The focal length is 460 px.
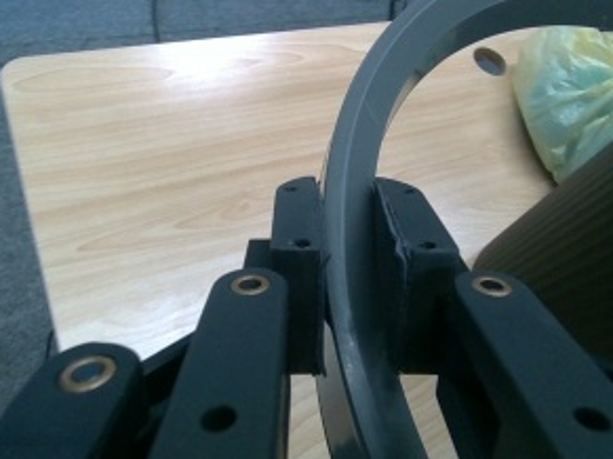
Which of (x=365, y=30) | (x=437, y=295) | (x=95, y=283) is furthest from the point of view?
(x=365, y=30)

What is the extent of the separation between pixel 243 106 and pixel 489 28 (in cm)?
34.4

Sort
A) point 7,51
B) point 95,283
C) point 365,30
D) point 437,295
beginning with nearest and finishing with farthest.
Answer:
point 437,295 < point 95,283 < point 365,30 < point 7,51

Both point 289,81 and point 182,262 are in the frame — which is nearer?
point 182,262

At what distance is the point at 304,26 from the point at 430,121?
1.113 metres

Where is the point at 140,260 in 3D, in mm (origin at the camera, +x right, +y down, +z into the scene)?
(-133, 24, 368)

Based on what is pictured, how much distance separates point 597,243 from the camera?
0.287 metres

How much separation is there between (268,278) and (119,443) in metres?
0.033

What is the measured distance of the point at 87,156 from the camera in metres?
0.397

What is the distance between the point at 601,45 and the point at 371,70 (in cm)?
50.5

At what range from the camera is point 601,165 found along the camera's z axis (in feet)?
0.984

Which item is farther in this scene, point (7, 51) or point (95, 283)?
point (7, 51)

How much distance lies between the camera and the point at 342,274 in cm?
9.2

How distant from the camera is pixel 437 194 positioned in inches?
18.56

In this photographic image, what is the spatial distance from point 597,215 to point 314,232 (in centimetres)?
27.6

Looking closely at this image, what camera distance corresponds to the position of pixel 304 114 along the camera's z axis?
0.476m

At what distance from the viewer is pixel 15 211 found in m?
0.990

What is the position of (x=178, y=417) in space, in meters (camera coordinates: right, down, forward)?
(-0.015, 0.022, 0.052)

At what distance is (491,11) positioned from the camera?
14.0cm

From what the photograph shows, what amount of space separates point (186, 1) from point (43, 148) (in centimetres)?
119.4

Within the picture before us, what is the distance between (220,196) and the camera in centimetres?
41.0

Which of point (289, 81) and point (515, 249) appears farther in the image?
point (289, 81)

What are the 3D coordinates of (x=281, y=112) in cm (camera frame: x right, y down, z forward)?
(-2.6, -12.0, 47.0)
